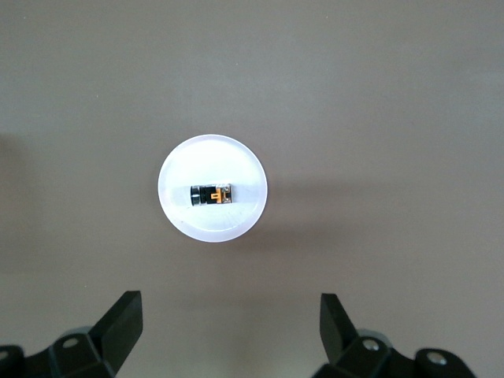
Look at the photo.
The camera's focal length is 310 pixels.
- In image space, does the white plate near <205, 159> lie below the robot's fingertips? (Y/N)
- N.
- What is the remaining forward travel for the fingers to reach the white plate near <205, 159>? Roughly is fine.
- The white plate near <205, 159>: 0.37 metres.
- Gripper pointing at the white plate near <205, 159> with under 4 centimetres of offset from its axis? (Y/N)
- N.
